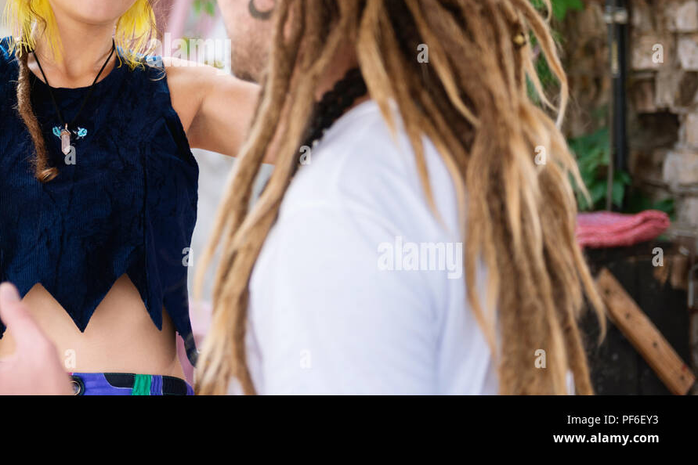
Query: What's the camera's distance to the black cord necklace at (x=65, y=124)? A rough figure will do. Tell me briefly.
Result: The range from the camera to the black cord necklace at (x=65, y=124) is 5 feet.
